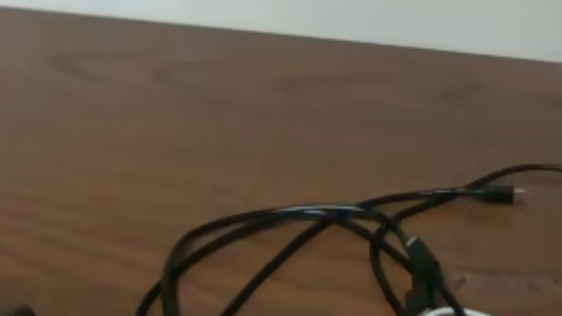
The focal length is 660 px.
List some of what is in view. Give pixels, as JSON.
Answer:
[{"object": "black cable", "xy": [252, 306]}]

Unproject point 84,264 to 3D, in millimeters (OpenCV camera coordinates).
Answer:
(-104, 57, 371)

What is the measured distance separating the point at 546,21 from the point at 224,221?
34.5cm

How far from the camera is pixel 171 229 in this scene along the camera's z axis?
0.39 metres

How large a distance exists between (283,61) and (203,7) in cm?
11.2

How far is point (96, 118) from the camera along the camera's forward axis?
0.50m

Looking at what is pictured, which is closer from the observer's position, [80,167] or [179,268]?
[179,268]

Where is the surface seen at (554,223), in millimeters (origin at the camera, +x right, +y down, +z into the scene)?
(166, 40, 382)

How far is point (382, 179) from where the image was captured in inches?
16.85

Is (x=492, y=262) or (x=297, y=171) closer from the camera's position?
(x=492, y=262)

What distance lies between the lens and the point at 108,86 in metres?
0.55

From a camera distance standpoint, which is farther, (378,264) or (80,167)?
(80,167)

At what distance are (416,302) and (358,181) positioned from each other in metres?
0.12

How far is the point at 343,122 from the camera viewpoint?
0.49 meters

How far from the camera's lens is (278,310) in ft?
1.10

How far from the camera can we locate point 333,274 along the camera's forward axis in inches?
13.98

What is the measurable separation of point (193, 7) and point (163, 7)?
0.03 m

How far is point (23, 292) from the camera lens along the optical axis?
0.36 meters
